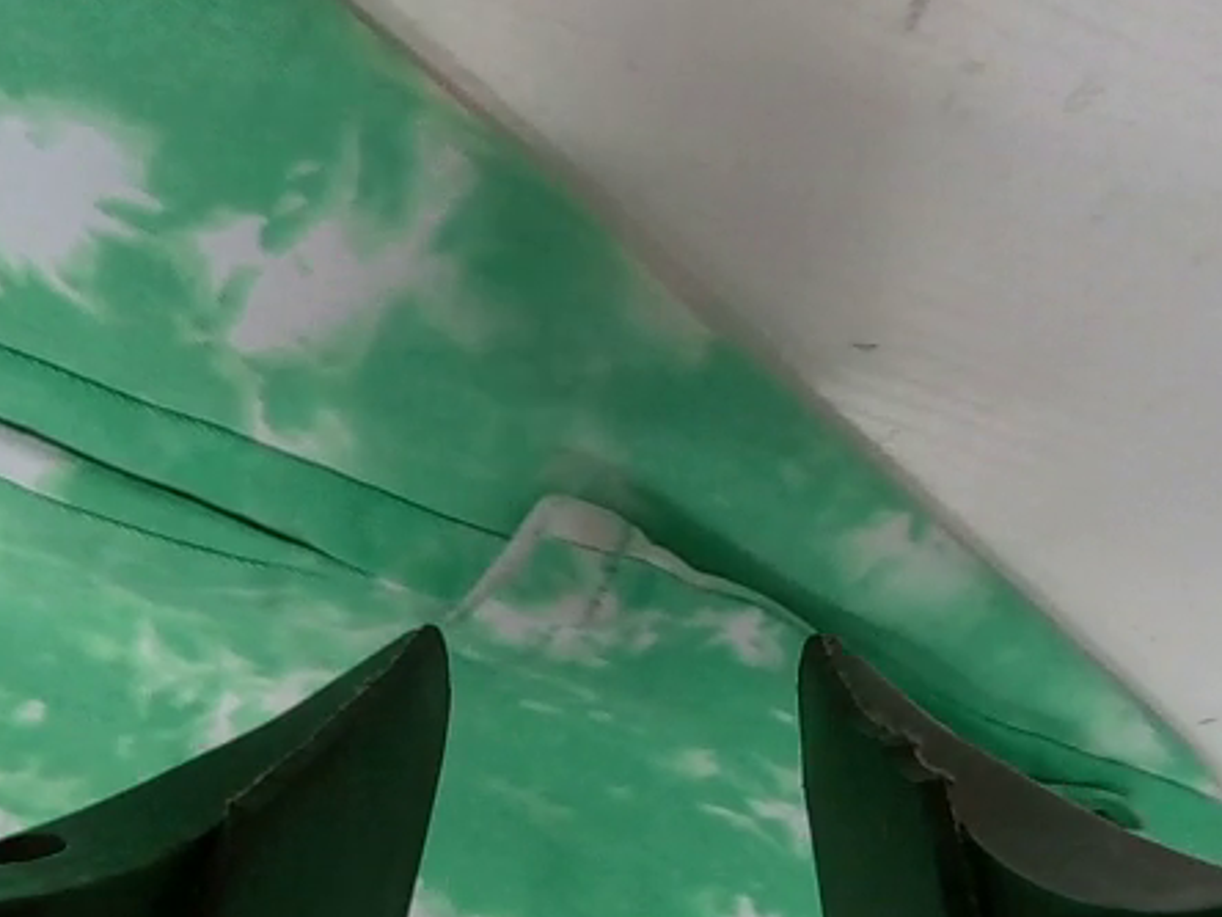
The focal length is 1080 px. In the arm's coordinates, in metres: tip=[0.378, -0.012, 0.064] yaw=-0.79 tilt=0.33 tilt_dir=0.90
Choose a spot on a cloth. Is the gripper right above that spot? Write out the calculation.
Cloth: pixel (205, 356)
Where the gripper would land: (644, 483)
Error right in the picture ≈ -0.074 m
Error up in the picture ≈ 0.023 m
Picture right, in the arm's axes = (cos(yaw), sin(yaw)) = (cos(-0.79), sin(-0.79)) = (0.704, -0.710)
Picture up, in the arm's axes = (-sin(yaw), cos(yaw)) = (0.710, 0.704)
Move = error right * picture right + error up * picture up = -0.074 * (0.704, -0.710) + 0.023 * (0.710, 0.704) = (-0.036, 0.069) m
Goal = tip + move = (0.378, -0.012) + (-0.036, 0.069) = (0.342, 0.057) m
Distance to move = sqrt((-0.036)^2 + 0.069^2) = 0.078 m
Lined up (within 0.02 m)? 0.078 >= 0.02, so no
